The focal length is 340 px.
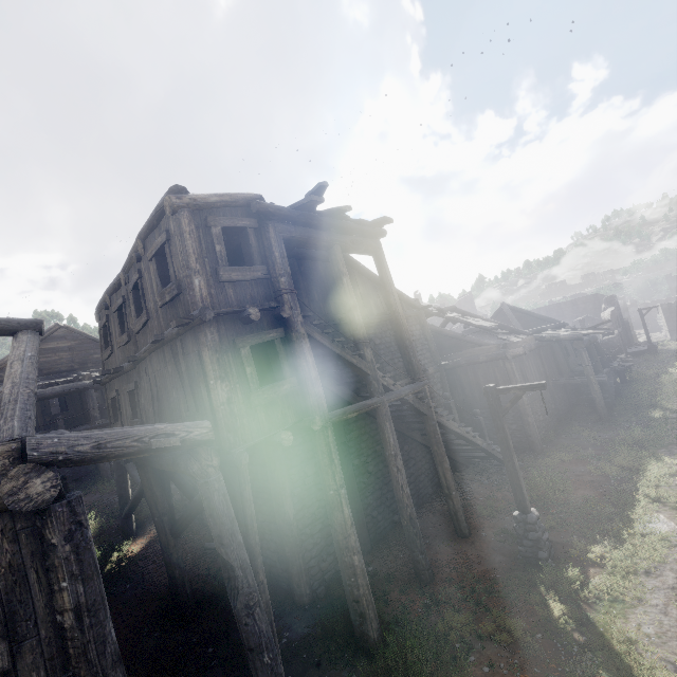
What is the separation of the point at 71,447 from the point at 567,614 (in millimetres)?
9904

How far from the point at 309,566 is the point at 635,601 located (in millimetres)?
7390

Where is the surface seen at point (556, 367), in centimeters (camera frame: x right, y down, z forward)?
(1419, 189, 2198)

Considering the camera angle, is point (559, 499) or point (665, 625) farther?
point (559, 499)

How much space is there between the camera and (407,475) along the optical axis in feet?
42.7

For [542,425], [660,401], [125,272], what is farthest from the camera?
[660,401]

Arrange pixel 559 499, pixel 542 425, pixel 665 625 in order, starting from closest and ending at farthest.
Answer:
pixel 665 625, pixel 559 499, pixel 542 425

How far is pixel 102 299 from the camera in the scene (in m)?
12.4

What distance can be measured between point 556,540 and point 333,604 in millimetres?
6717

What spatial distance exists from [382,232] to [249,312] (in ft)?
21.2

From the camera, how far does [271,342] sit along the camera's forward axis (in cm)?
811

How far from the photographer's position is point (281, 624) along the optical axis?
8430 mm

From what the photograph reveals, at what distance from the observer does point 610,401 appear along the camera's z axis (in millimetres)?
19906

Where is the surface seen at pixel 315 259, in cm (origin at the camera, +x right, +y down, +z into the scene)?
(-84, -291, 1249)

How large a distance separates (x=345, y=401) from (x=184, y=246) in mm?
7090

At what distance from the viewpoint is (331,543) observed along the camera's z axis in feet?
32.7

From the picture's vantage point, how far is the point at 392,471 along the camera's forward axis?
31.1 ft

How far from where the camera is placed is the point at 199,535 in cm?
1256

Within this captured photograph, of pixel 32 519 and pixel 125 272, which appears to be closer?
pixel 32 519

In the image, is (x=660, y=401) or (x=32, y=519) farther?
(x=660, y=401)

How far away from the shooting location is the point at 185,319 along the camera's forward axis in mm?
6715

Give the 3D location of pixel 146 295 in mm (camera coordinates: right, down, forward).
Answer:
(-5140, -1147, 9062)

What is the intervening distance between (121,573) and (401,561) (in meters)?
8.76
